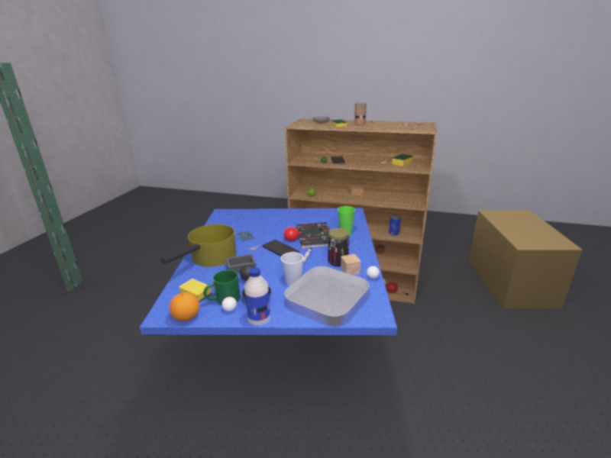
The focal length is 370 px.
The distance of the mug at (225,288) from the spot at (575,413) is about one hundred sixty-nine centimetres.
The nearer to the camera, of the mug at (225,288) and the jar at (337,246), is the mug.
The sponge at (195,288) is at a depth of one hundred eighteen centimetres.
Looking through the camera, the tray at (327,295) is about one hundred eighteen centimetres away.
The depth of the spot at (115,384) is one hundred eighty-eight centimetres.
The spot at (350,423) is at a depth of one hundred sixty-six centimetres.
